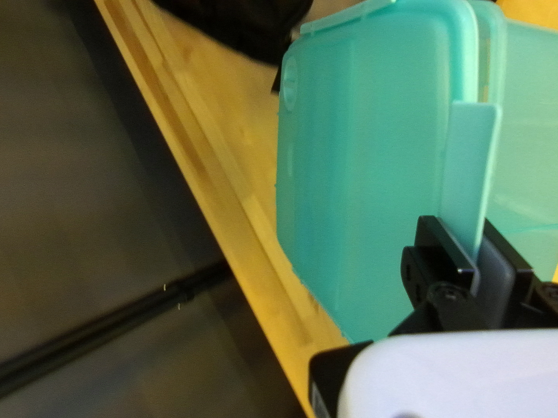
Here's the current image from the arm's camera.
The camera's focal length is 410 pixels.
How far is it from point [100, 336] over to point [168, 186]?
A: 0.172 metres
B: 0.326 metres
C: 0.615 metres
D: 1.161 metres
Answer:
B
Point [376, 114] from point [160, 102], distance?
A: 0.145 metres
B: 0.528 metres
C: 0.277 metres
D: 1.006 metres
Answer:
B
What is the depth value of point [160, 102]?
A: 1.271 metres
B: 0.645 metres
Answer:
B
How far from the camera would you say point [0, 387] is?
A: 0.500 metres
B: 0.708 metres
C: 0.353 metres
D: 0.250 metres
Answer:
A
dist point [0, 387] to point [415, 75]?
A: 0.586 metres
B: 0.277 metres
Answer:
A
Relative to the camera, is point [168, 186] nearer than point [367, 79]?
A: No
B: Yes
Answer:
A
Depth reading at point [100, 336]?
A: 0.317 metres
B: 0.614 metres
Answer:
B
